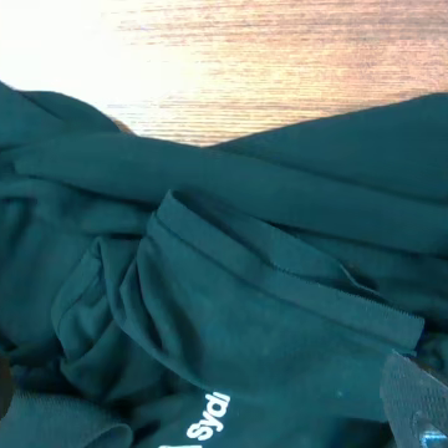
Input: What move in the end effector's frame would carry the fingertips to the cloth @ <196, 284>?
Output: Left: 0.001 metres, down: 0.052 metres and forward: 0.117 metres
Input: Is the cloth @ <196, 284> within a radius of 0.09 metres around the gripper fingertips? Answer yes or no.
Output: No
